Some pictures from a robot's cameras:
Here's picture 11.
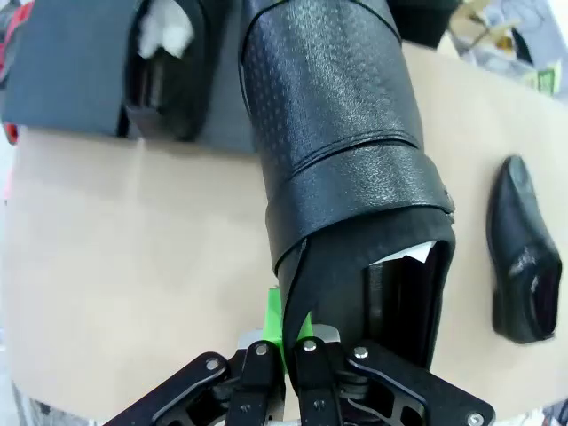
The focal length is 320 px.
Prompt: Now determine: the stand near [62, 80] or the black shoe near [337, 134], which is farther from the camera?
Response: stand

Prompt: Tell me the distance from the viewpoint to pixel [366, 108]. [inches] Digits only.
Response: 4.2

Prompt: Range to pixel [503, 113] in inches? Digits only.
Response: 16.8

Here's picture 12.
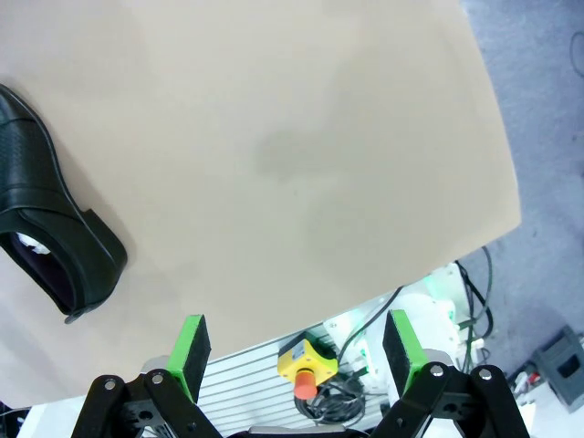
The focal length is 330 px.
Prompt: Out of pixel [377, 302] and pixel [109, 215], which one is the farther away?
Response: pixel [377, 302]

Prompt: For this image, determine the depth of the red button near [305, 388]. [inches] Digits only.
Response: 19.3

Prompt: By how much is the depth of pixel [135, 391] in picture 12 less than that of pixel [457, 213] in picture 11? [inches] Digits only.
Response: 12.5

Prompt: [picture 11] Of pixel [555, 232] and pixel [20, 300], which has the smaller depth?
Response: pixel [20, 300]

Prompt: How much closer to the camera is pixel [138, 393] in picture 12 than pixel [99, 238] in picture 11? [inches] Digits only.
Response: 11.0

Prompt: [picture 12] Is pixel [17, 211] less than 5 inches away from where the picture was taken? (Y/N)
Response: N

